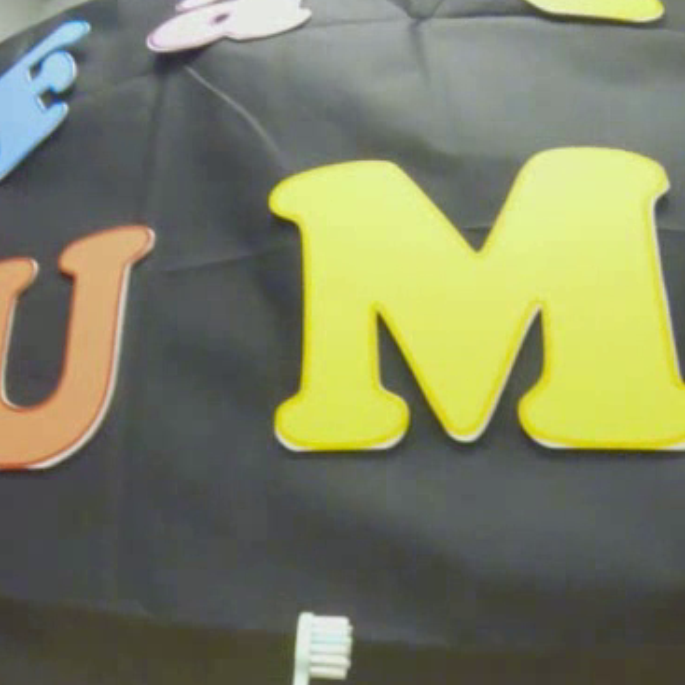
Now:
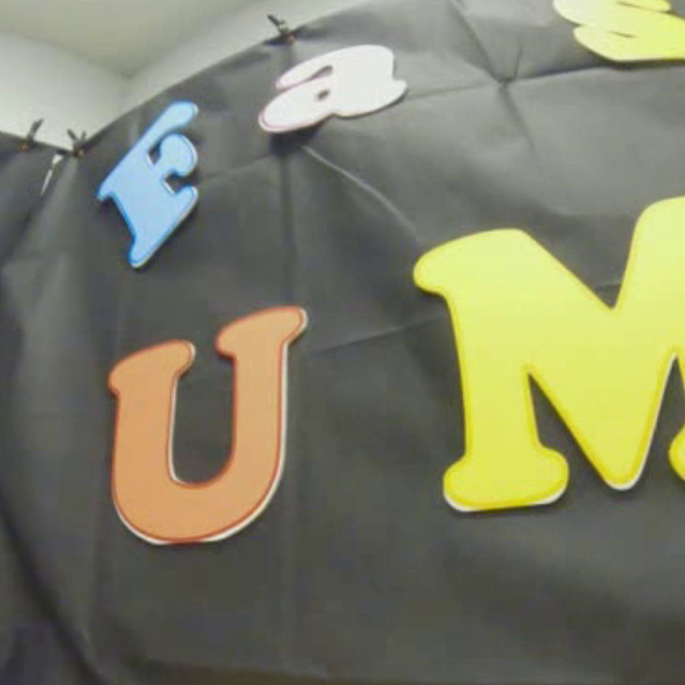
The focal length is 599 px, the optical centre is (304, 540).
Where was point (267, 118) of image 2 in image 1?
[157, 38]
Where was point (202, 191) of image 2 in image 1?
[73, 107]
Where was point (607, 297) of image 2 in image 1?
[474, 240]
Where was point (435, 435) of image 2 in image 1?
[272, 369]
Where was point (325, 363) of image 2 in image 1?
[167, 286]
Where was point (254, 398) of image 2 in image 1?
[91, 319]
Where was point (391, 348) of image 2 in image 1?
[236, 274]
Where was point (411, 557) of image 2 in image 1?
[239, 496]
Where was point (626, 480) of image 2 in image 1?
[469, 432]
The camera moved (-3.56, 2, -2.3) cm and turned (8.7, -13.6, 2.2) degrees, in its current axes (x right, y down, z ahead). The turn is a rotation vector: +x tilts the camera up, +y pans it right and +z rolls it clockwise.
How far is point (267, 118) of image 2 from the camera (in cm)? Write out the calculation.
In image 1: (157, 38)
Lens distortion: too large to triangulate
Depth ≈ 70.4 cm
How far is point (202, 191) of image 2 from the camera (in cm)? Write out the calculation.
In image 1: (73, 107)
Lens distortion: too large to triangulate
Depth ≈ 76.3 cm
